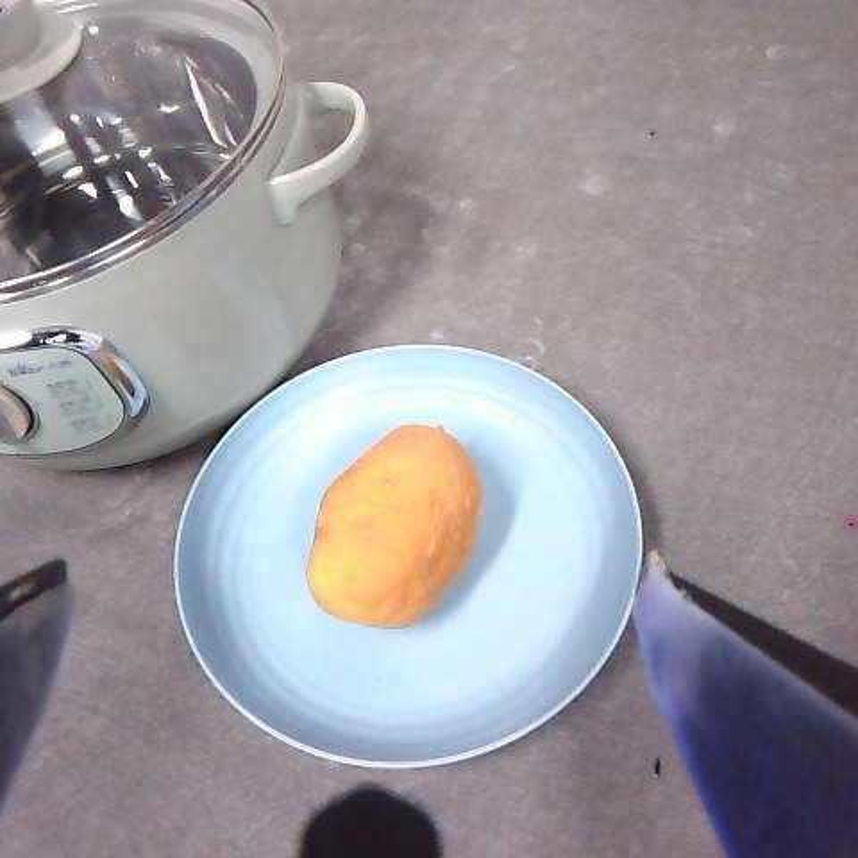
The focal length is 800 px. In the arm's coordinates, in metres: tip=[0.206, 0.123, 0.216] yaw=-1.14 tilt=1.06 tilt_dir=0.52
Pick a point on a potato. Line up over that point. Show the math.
Potato: at (397, 528)
Going straight down, the gripper lands at: (435, 852)
Offset right in the picture ≈ -0.005 m
Offset up in the picture ≈ 0.100 m
Picture right, in the arm's axes = (cos(yaw), sin(yaw)) = (cos(-1.14), sin(-1.14)) = (0.418, -0.909)
Picture up, in the arm's axes = (-sin(yaw), cos(yaw)) = (0.909, 0.418)
Move = offset right · picture right + offset up · picture up = -0.005 · (0.418, -0.909) + 0.100 · (0.909, 0.418) = (0.089, 0.046) m
Target = tip + move = (0.206, 0.123) + (0.089, 0.046) = (0.295, 0.169) m
Length of the move = √(0.089² + 0.046²) = 0.100 m
Lined up to begin with (within 0.02 m)? 0.100 ≥ 0.02, so no
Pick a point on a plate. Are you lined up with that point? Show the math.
Plate: at (444, 689)
Going straight down, the gripper lands at: (435, 852)
Offset right in the picture ≈ 0.007 m
Offset up in the picture ≈ 0.057 m
Picture right, in the arm's axes = (cos(yaw), sin(yaw)) = (cos(-1.14), sin(-1.14)) = (0.418, -0.909)
Picture up, in the arm's axes = (-sin(yaw), cos(yaw)) = (0.909, 0.418)
Move = offset right · picture right + offset up · picture up = 0.007 · (0.418, -0.909) + 0.057 · (0.909, 0.418) = (0.055, 0.017) m
Target = tip + move = (0.206, 0.123) + (0.055, 0.017) = (0.261, 0.140) m
Length of the move = √(0.055² + 0.017²) = 0.058 m
Lined up (within 0.02 m)? 0.058 ≥ 0.02, so no
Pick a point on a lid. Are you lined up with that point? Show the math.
Lid: at (15, 159)
Going straight down, the gripper lands at: (435, 852)
Offset right in the picture ≈ -0.219 m
Offset up in the picture ≈ 0.348 m
Picture right, in the arm's axes = (cos(yaw), sin(yaw)) = (cos(-1.14), sin(-1.14)) = (0.418, -0.909)
Picture up, in the arm's axes = (-sin(yaw), cos(yaw)) = (0.909, 0.418)
Move = offset right · picture right + offset up · picture up = -0.219 · (0.418, -0.909) + 0.348 · (0.909, 0.418) = (0.225, 0.345) m
Target = tip + move = (0.206, 0.123) + (0.225, 0.345) = (0.431, 0.468) m
Length of the move = √(0.225² + 0.345²) = 0.412 m
Lined up (within 0.02 m)? 0.412 ≥ 0.02, so no
